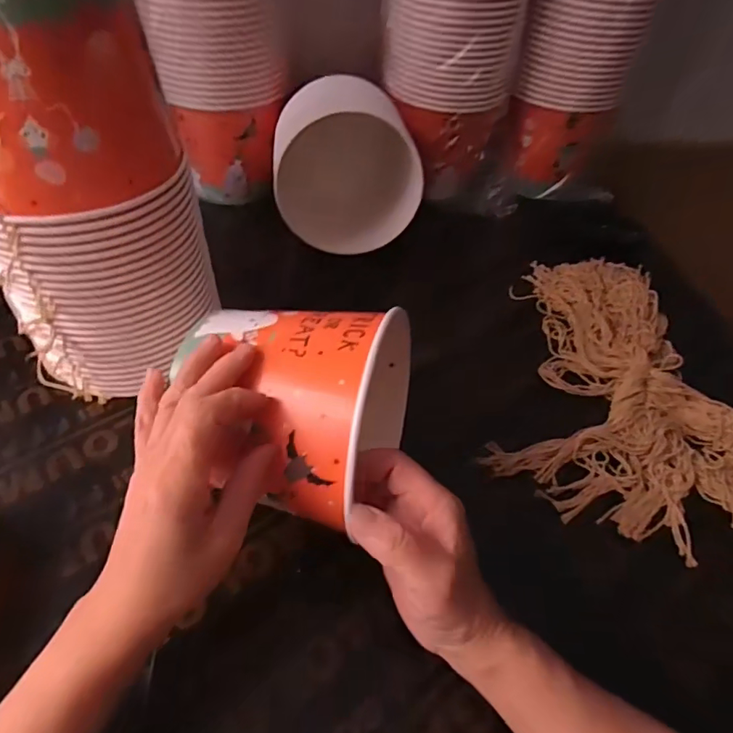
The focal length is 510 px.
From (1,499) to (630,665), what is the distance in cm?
48.0

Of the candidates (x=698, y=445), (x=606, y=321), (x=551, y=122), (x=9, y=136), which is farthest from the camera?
(x=551, y=122)

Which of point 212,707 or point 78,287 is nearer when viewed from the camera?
point 212,707

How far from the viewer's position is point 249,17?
542 millimetres

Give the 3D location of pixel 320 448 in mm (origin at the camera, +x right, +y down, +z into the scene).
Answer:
(-27, 47, 291)

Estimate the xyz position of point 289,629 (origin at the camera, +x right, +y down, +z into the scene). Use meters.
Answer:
(-0.052, 0.180, 0.347)

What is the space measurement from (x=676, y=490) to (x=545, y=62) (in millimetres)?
522

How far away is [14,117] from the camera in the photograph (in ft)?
0.96

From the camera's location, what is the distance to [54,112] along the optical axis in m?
0.30

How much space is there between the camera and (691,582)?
0.38m

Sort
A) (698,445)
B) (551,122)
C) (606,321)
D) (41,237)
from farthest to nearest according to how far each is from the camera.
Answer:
1. (551,122)
2. (606,321)
3. (698,445)
4. (41,237)

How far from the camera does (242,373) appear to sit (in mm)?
307

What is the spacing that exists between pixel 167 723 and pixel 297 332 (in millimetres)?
248

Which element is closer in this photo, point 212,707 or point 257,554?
point 212,707

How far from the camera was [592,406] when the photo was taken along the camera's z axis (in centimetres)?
48.4

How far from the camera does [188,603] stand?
0.26 meters

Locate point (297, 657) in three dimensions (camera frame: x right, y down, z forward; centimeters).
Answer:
(-4.6, 19.4, 33.7)

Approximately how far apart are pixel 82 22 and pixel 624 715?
1.592 feet

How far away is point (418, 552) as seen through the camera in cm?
26.6

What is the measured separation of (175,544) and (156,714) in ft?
0.46

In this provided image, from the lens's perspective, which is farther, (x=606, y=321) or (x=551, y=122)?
(x=551, y=122)

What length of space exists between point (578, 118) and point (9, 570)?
760 mm

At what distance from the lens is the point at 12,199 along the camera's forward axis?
0.32m
